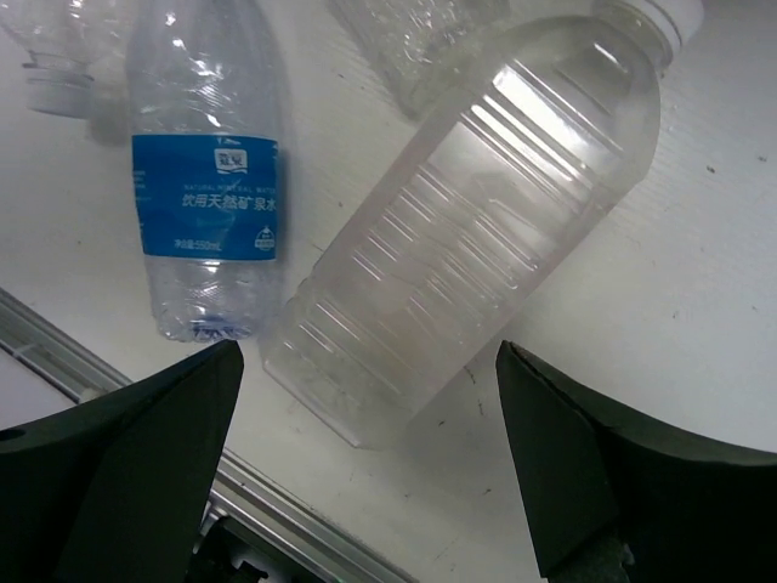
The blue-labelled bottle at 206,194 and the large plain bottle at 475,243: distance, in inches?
5.5
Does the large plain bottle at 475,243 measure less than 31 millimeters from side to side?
no
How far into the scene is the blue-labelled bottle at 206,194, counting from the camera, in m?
0.238
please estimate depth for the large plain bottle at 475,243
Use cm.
18.8
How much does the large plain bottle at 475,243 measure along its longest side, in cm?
19.8
